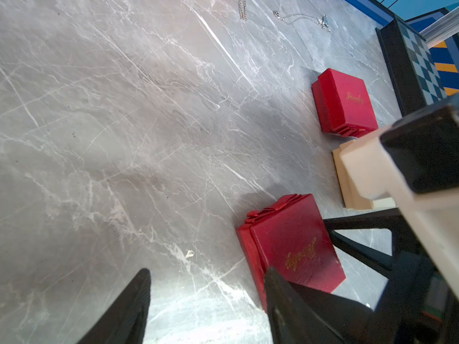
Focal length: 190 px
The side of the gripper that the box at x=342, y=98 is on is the right.
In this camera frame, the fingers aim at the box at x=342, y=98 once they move up.
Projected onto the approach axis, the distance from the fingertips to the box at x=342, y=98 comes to 0.225 m.
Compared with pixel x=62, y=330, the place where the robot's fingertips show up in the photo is higher.
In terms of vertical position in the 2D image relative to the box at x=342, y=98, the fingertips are further down.
